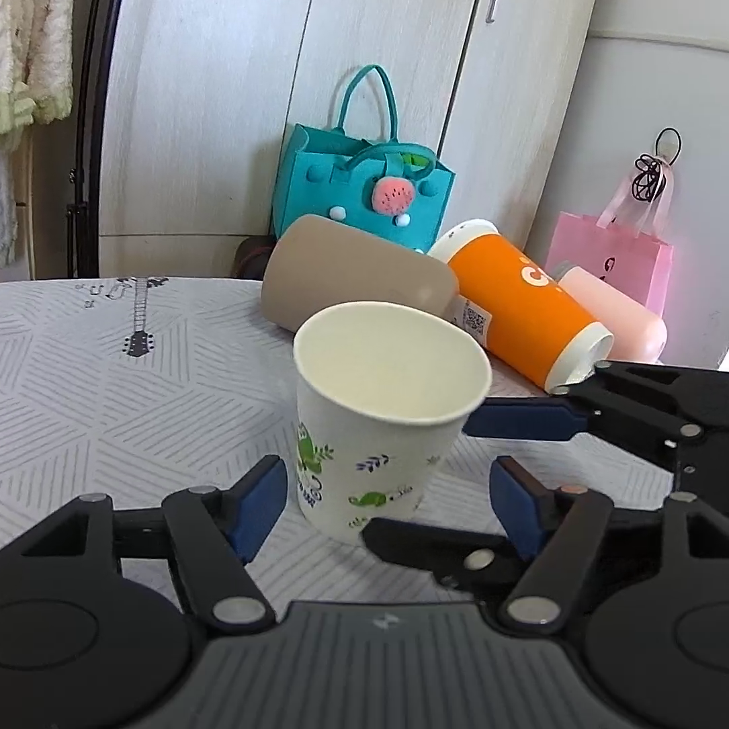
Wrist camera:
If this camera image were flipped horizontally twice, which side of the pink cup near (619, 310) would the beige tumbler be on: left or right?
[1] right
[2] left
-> 2
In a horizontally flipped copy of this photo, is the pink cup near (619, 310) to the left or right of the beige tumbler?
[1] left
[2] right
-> 1
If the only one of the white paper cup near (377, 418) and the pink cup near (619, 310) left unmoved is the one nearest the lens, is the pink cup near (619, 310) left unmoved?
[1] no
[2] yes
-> 1
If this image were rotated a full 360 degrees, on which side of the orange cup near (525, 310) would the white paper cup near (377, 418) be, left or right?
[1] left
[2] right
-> 1
